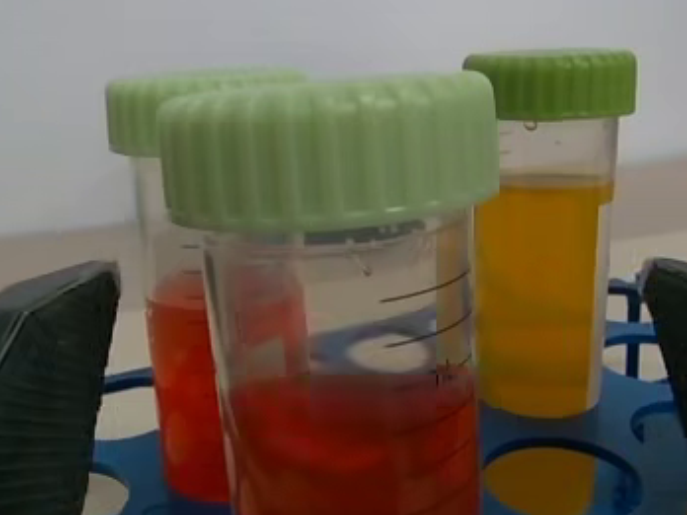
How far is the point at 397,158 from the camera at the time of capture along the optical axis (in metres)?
0.071

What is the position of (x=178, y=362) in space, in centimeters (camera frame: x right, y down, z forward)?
(-2.9, 1.9, 13.8)

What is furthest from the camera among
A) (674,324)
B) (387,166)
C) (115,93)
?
(115,93)

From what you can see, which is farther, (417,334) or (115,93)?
(115,93)

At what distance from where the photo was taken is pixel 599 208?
6.16 inches

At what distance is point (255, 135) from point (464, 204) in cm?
2.2

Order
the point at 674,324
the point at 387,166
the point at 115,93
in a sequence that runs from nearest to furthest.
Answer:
1. the point at 387,166
2. the point at 674,324
3. the point at 115,93

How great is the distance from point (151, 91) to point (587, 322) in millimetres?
100

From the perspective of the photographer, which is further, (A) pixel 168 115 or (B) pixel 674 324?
(B) pixel 674 324

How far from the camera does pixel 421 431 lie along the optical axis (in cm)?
8.4

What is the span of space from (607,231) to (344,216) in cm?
10.4

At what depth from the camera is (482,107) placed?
78 mm

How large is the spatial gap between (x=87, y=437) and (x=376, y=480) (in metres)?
0.032

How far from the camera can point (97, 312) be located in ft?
0.302

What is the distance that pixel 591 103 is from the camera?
0.147 m

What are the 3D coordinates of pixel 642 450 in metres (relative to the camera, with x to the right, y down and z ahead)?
(0.059, 0.038, 0.157)

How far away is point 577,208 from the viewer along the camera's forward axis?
6.08 inches

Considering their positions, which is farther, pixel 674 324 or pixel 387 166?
pixel 674 324

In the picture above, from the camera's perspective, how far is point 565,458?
0.519 ft

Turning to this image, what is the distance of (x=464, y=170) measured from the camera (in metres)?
0.076

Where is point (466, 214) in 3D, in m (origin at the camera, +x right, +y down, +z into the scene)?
(0.013, -0.005, 0.083)

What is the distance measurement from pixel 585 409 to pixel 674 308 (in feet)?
0.254

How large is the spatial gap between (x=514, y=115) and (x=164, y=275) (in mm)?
71
